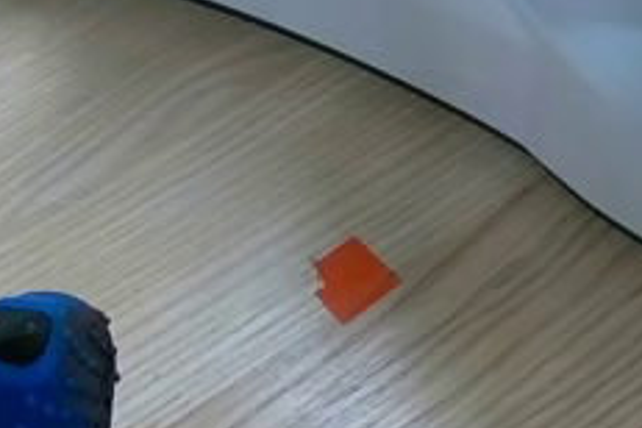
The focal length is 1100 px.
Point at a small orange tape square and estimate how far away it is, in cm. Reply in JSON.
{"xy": [357, 276], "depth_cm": 29.5}
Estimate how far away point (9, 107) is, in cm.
31.3
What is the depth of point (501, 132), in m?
0.28
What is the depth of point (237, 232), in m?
0.30
